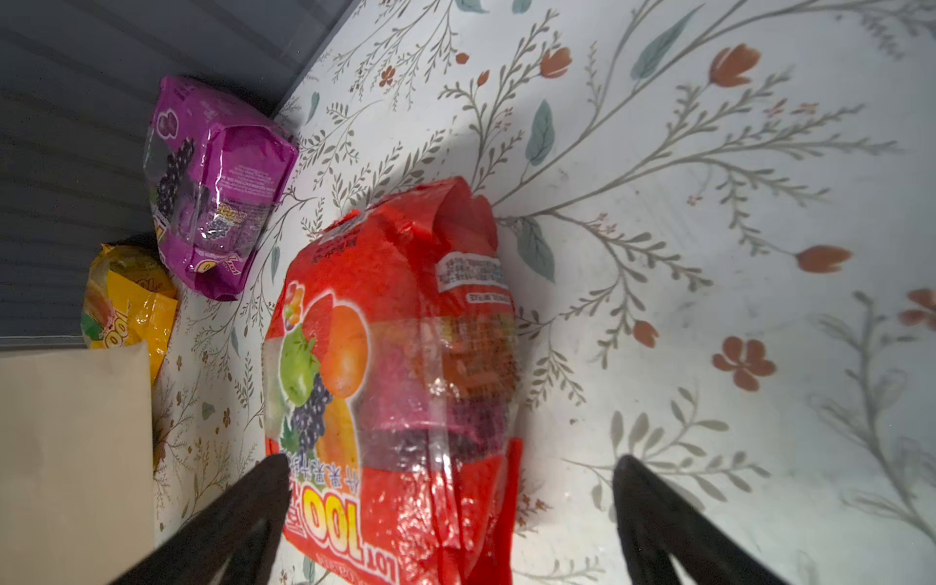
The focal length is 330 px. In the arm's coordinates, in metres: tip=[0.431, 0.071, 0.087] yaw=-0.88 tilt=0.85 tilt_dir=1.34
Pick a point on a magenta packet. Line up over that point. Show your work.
Magenta packet: at (219, 159)
Where the gripper would land: (490, 448)
Gap right in the image ≈ -0.224 m
Gap up in the image ≈ 0.170 m
Image right, in the arm's axes = (cos(yaw), sin(yaw)) = (cos(-0.88), sin(-0.88)) = (0.637, -0.771)
Image up, in the arm's axes = (-sin(yaw), cos(yaw)) = (0.771, 0.637)
Move = gap right × image right + gap up × image up = -0.224 × (0.637, -0.771) + 0.170 × (0.771, 0.637) = (-0.012, 0.281) m
Goal = tip + move = (0.431, 0.071) + (-0.012, 0.281) = (0.419, 0.352) m
Length of the move = √((-0.012)² + 0.281²) = 0.281 m
Lined up before moving (within 0.02 m)? 0.281 ≥ 0.02, so no
